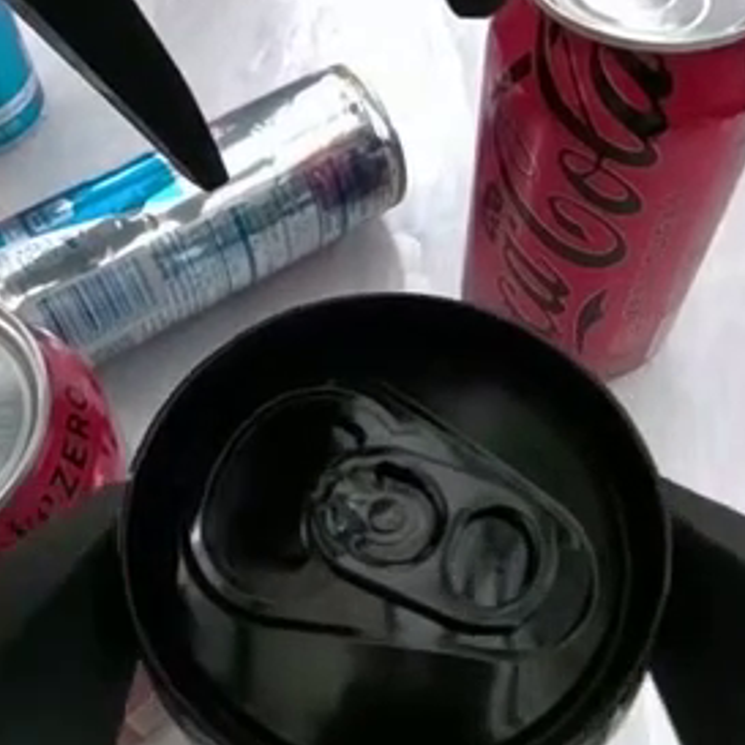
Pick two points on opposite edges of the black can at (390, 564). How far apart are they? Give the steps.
Actual size ≈ 5.5 cm
Endpoints: (138, 465), (641, 662)
Size in pixels = √((641 − 138)² + (662 − 465)²) = 540 px
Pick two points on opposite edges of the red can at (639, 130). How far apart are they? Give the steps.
Actual size ≈ 6.2 cm
Endpoints: (486, 62), (738, 174)
Size in pixels = √((738 − 486)² + (174 − 62)²) = 276 px
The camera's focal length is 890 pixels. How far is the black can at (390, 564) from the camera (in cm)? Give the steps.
Distance = focal length × actual size ÷ size in pixels = 890 × 5.5 ÷ 540 = 9.1 cm
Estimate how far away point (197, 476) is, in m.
0.100
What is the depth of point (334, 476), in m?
0.098
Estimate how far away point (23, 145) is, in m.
0.359
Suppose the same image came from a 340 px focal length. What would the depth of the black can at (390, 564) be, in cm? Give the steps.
Distance = focal length × actual size ÷ size in pixels = 340 × 5.5 ÷ 540 = 3.5 cm
